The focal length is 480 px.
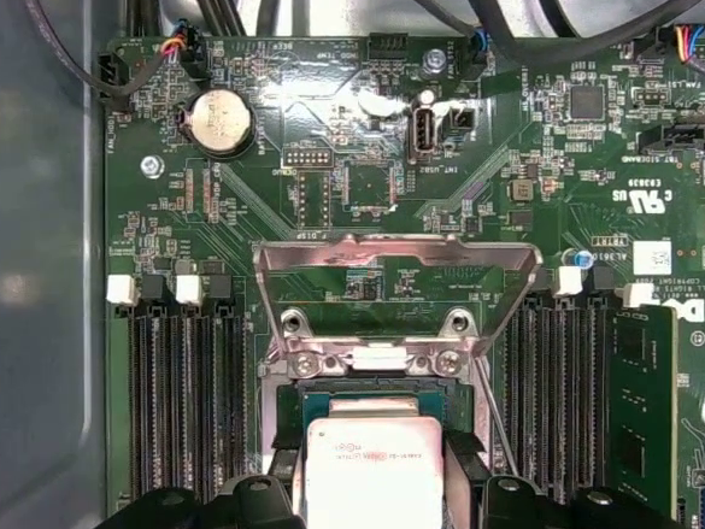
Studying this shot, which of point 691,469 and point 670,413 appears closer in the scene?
point 670,413

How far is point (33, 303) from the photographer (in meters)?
0.126

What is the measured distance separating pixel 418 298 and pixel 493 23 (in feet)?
0.281

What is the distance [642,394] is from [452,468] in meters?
0.061

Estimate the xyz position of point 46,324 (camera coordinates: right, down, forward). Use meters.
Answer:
(-0.086, 0.017, 0.132)

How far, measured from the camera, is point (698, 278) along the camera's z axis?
165 mm

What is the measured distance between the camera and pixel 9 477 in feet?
0.381

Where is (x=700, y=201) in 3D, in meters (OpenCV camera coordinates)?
(0.120, -0.022, 0.165)

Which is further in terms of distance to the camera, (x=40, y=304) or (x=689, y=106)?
(x=689, y=106)

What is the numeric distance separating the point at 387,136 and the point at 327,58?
34 millimetres

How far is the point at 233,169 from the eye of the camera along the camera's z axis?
16.1 cm

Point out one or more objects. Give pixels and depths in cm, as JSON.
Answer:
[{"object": "cpu", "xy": [375, 475], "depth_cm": 15.0}, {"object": "socket", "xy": [287, 415], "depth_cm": 15.9}]

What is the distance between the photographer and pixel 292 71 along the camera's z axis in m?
0.161

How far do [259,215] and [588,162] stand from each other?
0.374 ft

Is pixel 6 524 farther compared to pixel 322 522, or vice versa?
pixel 322 522

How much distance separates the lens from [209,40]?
16.1cm

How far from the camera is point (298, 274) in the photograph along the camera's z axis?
0.526 ft

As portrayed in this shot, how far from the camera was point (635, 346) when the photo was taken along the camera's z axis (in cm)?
14.5
